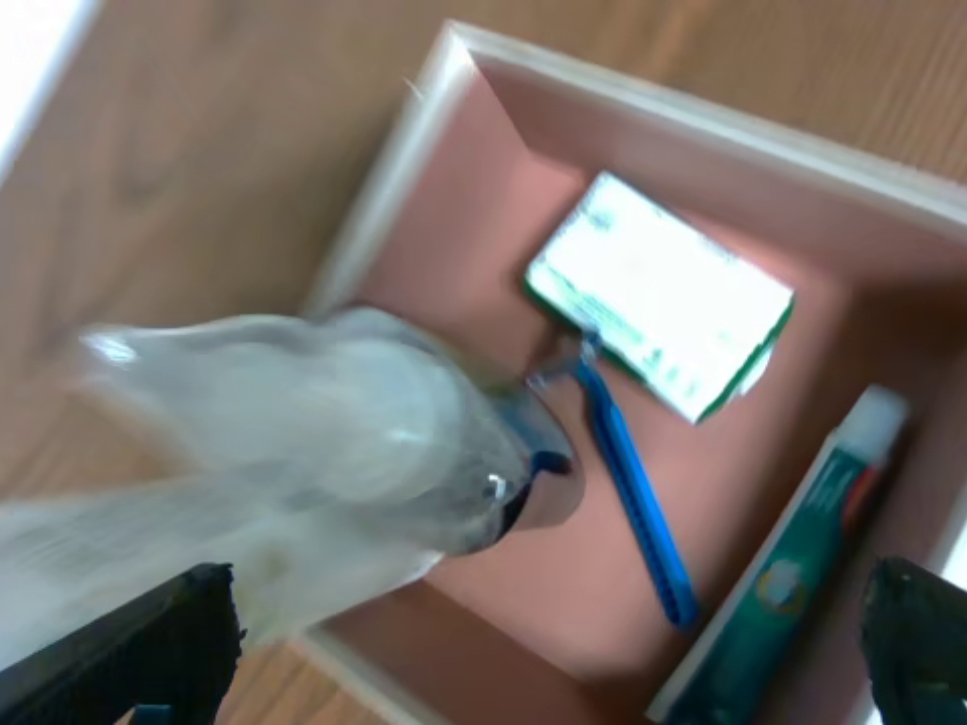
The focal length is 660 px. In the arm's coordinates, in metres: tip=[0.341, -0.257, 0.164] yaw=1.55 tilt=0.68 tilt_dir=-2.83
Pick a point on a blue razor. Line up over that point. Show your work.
Blue razor: pixel (631, 484)
Spot straight below the gripper: (640, 526)
Gap right in the picture ≈ -0.002 m
Gap up in the picture ≈ 0.017 m
Picture right, in the arm's axes = (cos(yaw), sin(yaw)) = (cos(1.55), sin(1.55)) = (0.021, 1.000)
Picture up, in the arm's axes = (-sin(yaw), cos(yaw)) = (-1.000, 0.021)
Move = gap right × picture right + gap up × picture up = -0.002 × (0.021, 1.000) + 0.017 × (-1.000, 0.021) = (-0.017, -0.002) m
Goal = tip + move = (0.341, -0.257) + (-0.017, -0.002) = (0.324, -0.259) m
Distance to move = √((-0.017)² + (-0.002)²) = 0.017 m
Lined up before the move (within 0.02 m)? 0.017 < 0.02, so yes
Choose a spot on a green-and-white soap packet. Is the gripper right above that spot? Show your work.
Green-and-white soap packet: pixel (661, 297)
Spot straight below the gripper: (640, 526)
Gap right in the picture ≈ 0.012 m
Gap up in the picture ≈ 0.084 m
Picture right, in the arm's axes = (cos(yaw), sin(yaw)) = (cos(1.55), sin(1.55)) = (0.021, 1.000)
Picture up, in the arm's axes = (-sin(yaw), cos(yaw)) = (-1.000, 0.021)
Move = gap right × picture right + gap up × picture up = 0.012 × (0.021, 1.000) + 0.084 × (-1.000, 0.021) = (-0.084, 0.014) m
Goal = tip + move = (0.341, -0.257) + (-0.084, 0.014) = (0.257, -0.243) m
Distance to move = √((-0.084)² + 0.014²) = 0.085 m
Lined up (within 0.02 m)? 0.085 ≥ 0.02, so no
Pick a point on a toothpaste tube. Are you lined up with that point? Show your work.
Toothpaste tube: pixel (802, 574)
Spot straight below the gripper: (640, 526)
Gap right in the picture ≈ 0.057 m
Gap up in the picture ≈ -0.014 m
Picture right, in the arm's axes = (cos(yaw), sin(yaw)) = (cos(1.55), sin(1.55)) = (0.021, 1.000)
Picture up, in the arm's axes = (-sin(yaw), cos(yaw)) = (-1.000, 0.021)
Move = gap right × picture right + gap up × picture up = 0.057 × (0.021, 1.000) + (-0.014) × (-1.000, 0.021) = (0.015, 0.057) m
Goal = tip + move = (0.341, -0.257) + (0.015, 0.057) = (0.356, -0.200) m
Distance to move = √(0.015² + 0.057²) = 0.059 m
Lined up (within 0.02 m)? 0.059 ≥ 0.02, so no
